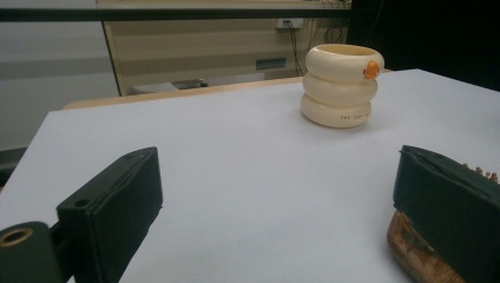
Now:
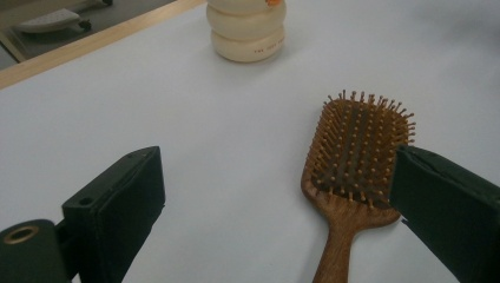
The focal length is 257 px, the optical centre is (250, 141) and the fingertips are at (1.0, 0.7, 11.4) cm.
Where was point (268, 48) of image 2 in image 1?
[354, 117]
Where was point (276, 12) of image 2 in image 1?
[369, 87]
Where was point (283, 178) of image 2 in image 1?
[361, 230]
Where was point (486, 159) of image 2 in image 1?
out of view
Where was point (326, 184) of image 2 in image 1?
[420, 243]
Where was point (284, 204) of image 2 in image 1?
[362, 256]
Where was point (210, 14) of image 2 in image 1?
[307, 80]
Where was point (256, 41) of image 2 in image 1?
[344, 109]
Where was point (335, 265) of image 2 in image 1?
out of view
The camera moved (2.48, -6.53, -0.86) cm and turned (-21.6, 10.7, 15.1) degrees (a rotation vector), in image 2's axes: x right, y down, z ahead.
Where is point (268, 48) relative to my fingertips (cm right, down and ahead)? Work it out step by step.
In image 1: (354, 117)
Lens distortion: small
Corrected for the turn = (354, 117) rotated by (21.6, -10.7, -15.1) degrees = (288, -8)
Parallax in y = -8 - 48 = -56 px
Pixels from centre = -8 - 141 = -149 px
Depth = (focal length * move down - pixels from centre * move ahead) / parallax = (257 * (-6.53) - (-149) * (-0.86)) / (-56) = (-1678.21 - 128.14) / (-56) = -1806.35 / (-56) = 32.3 cm
Right of the camera = (x - centre x) * depth / focal length = (268 - 250) * 32.3 / 257 = 2.3 cm
Down from the camera = (y - centre y) * depth / focal length = (48 - 141) * 32.3 / 257 = -11.7 cm
From the fingertips = (right, down, depth) - fingertips = (2.3, -11.7, 32.3) - (1.0, 0.7, 11.4) = (1.3, -12.4, 20.9) cm
If I closed now, would that point be between the fingertips? no
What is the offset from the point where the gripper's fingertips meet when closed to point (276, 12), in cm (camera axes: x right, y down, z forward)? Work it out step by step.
In image 1: (369, 87)
Lens distortion: small
Corrected for the turn = (369, 87) rotated by (21.6, -10.7, -15.1) degrees = (298, -49)
Parallax in y = -49 - 12 = -61 px
Pixels from centre = -49 - 141 = -190 px
Depth = (focal length * move down - pixels from centre * move ahead) / parallax = (257 * (-6.53) - (-190) * (-0.86)) / (-61) = (-1678.21 - 163.4) / (-61) = -1841.61 / (-61) = 30.2 cm
Right of the camera = (x - centre x) * depth / focal length = (276 - 250) * 30.2 / 257 = 3.1 cm
Down from the camera = (y - centre y) * depth / focal length = (12 - 141) * 30.2 / 257 = -15.2 cm
From the fingertips = (right, down, depth) - fingertips = (3.1, -15.2, 30.2) - (1.0, 0.7, 11.4) = (2.1, -15.9, 18.8) cm
If I closed now, would that point be between the fingertips? no
